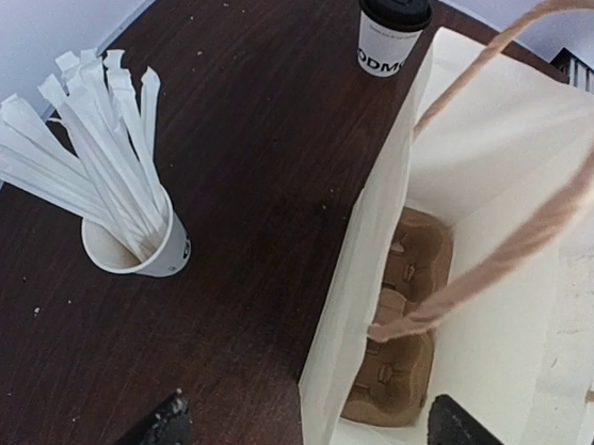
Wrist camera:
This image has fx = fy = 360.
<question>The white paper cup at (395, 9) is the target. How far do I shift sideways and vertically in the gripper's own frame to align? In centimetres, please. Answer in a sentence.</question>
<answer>It's 9.5 centimeters to the right and 17.1 centimeters up in the gripper's frame.</answer>
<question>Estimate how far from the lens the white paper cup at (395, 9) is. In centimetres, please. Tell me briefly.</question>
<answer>33.9 centimeters or so.</answer>
